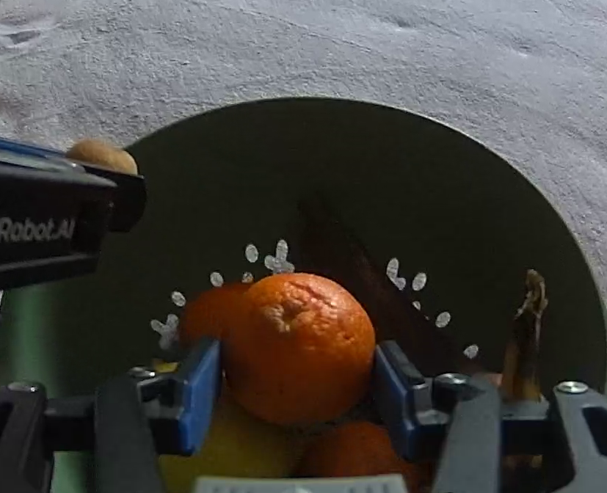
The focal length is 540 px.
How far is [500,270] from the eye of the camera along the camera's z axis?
8.14 inches

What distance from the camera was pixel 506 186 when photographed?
19.7cm

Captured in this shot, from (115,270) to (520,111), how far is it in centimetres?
27.7

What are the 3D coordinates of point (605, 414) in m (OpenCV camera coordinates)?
(0.050, 0.028, 0.078)

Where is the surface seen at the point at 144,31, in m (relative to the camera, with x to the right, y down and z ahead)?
(-0.133, -0.179, 0.423)

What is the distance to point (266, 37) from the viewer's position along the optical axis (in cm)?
41.0

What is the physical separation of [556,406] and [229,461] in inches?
3.94

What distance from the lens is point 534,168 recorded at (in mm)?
307

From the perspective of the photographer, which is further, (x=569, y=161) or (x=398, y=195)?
(x=569, y=161)

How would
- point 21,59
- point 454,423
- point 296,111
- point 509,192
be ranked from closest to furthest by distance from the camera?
point 454,423 < point 509,192 < point 296,111 < point 21,59

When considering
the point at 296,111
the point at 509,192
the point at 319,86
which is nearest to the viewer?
the point at 509,192

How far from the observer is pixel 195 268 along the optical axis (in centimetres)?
25.2

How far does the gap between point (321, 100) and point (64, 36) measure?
12.75 inches

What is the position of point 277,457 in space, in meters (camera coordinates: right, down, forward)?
(-0.008, 0.067, 0.165)

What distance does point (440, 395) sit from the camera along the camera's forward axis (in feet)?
0.33

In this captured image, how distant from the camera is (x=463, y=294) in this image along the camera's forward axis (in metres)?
0.23

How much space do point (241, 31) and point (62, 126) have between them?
0.535 ft

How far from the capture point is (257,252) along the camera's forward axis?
0.860 feet

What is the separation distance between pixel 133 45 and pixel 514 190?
0.33 meters

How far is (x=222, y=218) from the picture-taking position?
0.808ft

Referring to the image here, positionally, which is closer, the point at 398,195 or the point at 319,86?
the point at 398,195

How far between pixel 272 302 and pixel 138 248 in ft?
0.36

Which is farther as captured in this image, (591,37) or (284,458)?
(591,37)
